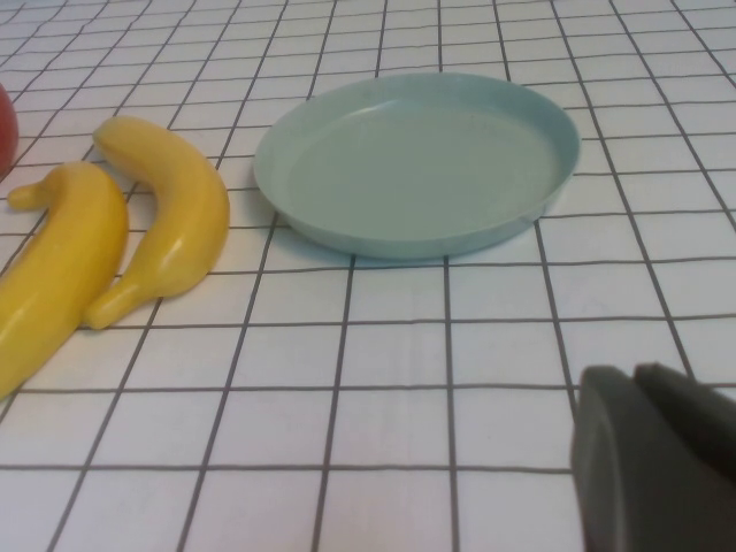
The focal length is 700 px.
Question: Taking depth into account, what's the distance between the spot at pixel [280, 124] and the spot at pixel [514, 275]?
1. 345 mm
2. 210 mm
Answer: 2

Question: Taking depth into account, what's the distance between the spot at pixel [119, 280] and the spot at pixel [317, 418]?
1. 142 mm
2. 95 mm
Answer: 1

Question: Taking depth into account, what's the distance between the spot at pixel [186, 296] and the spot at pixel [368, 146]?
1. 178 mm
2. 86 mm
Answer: 1

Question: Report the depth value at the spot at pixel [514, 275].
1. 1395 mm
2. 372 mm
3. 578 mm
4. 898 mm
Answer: 2

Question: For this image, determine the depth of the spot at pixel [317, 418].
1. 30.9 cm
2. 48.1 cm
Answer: 1

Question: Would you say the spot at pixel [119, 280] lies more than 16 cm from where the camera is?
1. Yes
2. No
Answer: 1

